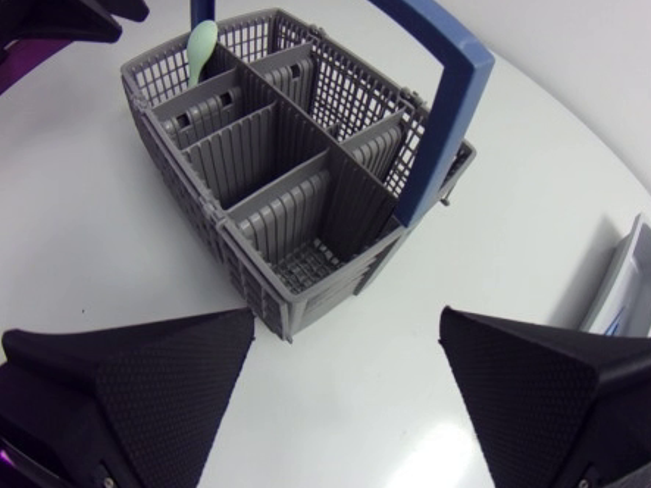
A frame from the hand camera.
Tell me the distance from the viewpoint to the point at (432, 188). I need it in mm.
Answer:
Somewhere near 151 millimetres.
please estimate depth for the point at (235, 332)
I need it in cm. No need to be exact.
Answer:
I'd estimate 9 centimetres.
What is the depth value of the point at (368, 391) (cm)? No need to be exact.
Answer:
It's 23 centimetres away.
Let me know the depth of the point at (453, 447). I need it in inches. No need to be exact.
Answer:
I'd say 9 inches.
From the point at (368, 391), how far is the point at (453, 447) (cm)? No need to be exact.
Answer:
My estimate is 9 centimetres.
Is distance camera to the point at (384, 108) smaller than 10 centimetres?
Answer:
No
